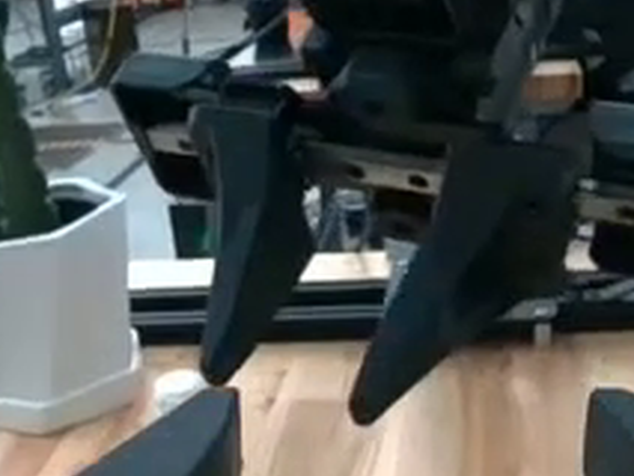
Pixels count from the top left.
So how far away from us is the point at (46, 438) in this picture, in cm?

Roughly 65.4 centimetres.

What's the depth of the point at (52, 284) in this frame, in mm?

The depth is 627 millimetres.

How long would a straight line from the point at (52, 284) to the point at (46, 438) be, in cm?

About 11.1 centimetres.

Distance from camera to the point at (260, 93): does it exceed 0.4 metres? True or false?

false

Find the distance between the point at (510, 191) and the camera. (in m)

The camera is 0.245 metres from the point at (510, 191).

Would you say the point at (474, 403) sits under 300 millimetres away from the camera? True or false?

false

